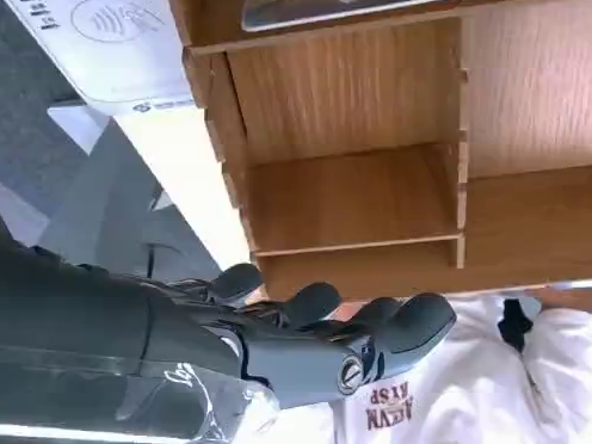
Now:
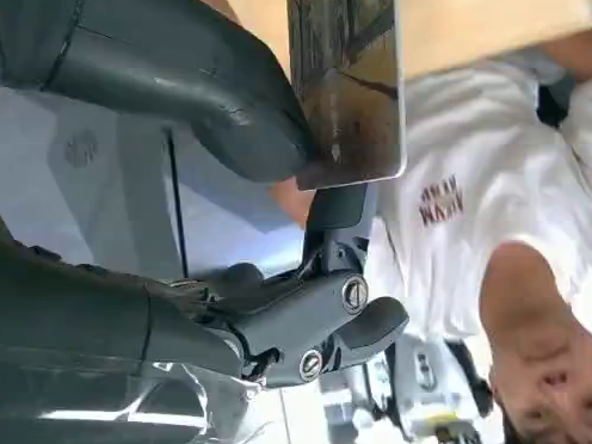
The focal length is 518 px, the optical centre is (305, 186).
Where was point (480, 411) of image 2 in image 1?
out of view
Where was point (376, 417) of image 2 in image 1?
out of view
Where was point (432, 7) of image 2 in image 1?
hidden
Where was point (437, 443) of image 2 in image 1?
out of view
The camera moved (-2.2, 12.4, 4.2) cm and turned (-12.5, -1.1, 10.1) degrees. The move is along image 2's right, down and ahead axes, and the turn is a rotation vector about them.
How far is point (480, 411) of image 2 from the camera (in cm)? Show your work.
Match in image 1: out of view, so can't triangulate
Estimated depth: about 181.0 cm
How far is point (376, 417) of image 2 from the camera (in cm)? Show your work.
Match in image 1: out of view, so can't triangulate
Estimated depth: about 196.5 cm
